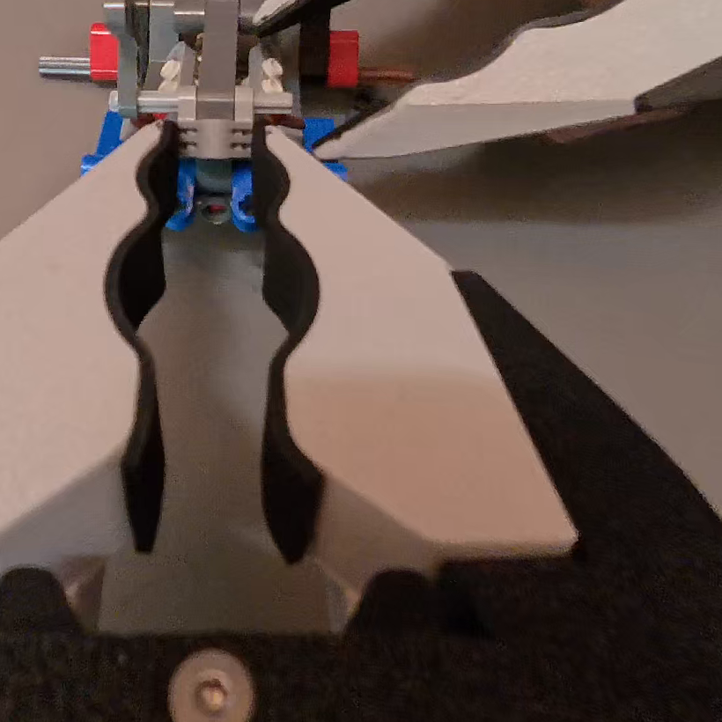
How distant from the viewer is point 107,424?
0.074 meters

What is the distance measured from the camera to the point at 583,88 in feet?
0.475

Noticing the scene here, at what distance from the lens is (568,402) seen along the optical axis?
8.6 centimetres

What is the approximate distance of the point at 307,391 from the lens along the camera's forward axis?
0.082m

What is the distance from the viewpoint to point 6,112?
0.547 feet

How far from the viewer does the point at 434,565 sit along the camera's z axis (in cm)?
7.1

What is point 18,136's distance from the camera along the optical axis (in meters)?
0.167

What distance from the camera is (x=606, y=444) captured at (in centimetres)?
8.3
